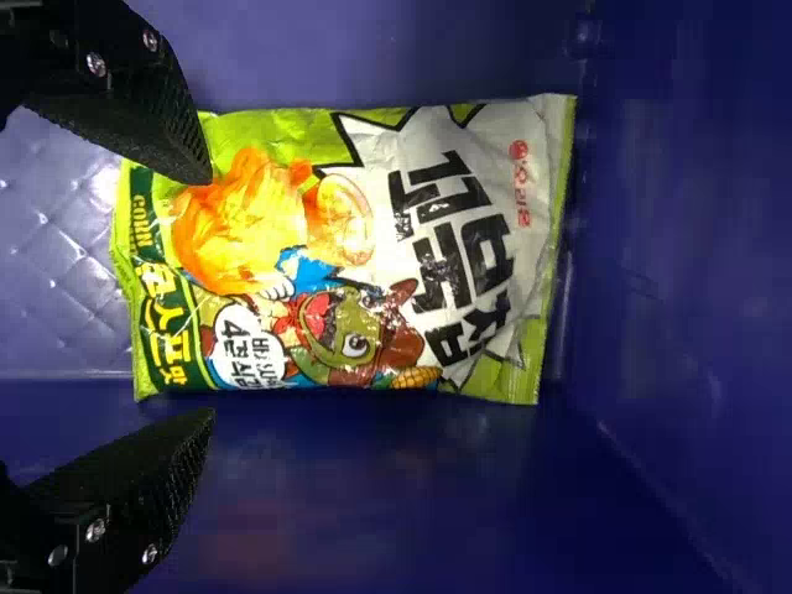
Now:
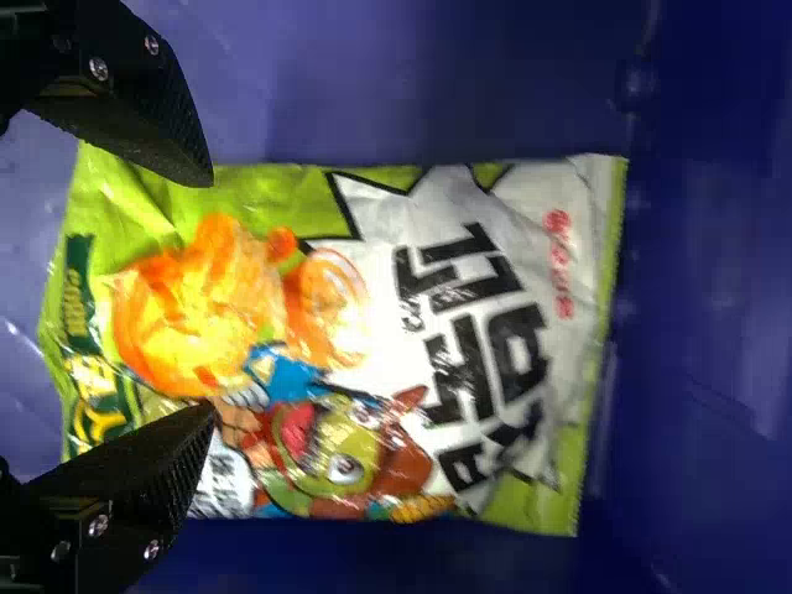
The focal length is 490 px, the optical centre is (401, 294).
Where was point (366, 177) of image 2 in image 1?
[365, 117]
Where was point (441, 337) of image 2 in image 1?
[426, 241]
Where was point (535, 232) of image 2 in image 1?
[501, 158]
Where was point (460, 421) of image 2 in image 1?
[444, 308]
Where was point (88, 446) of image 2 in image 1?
[157, 335]
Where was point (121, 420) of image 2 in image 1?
[181, 312]
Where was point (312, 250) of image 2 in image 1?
[324, 175]
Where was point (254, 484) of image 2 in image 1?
[286, 358]
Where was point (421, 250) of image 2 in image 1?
[409, 173]
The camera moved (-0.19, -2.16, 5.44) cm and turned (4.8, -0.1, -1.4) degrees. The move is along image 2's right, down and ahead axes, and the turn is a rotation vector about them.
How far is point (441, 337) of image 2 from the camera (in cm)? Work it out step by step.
In image 1: (426, 241)
Lens distortion: small
Corrected for the turn = (426, 241) rotated by (-4.8, 0.1, 1.4) degrees = (427, 283)
Parallax in y = 283 - 337 = -54 px
Pixels from centre = 283 - 294 = -11 px
Depth = (focal length × move down - pixels from centre × move ahead) / parallax = (490 × (-2.16) - (-11) × 5.44) / (-54) = (-1058.4 - (-59.84)) / (-54) = -998.56 / (-54) = 18.5 cm
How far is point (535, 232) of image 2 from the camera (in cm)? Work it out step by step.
In image 1: (501, 158)
Lens distortion: small
Corrected for the turn = (501, 158) rotated by (-4.8, 0.1, 1.4) degrees = (503, 204)
Parallax in x = 503 - 535 = -32 px
Pixels from centre = 503 - 401 = 102 px
Depth = (focal length × move right - pixels from centre × move ahead) / parallax = (490 × (-0.19) - 102 × 5.44) / (-32) = (-93.1 - 554.88) / (-32) = -647.98 / (-32) = 20.2 cm
